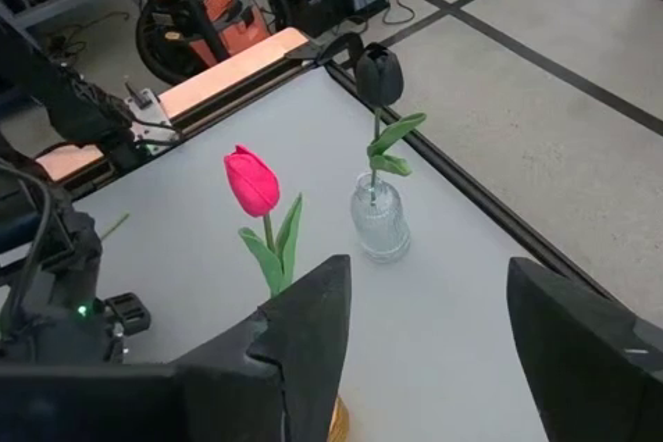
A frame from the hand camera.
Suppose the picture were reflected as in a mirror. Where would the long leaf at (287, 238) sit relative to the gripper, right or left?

Right.

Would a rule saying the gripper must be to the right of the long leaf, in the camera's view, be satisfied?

Yes.

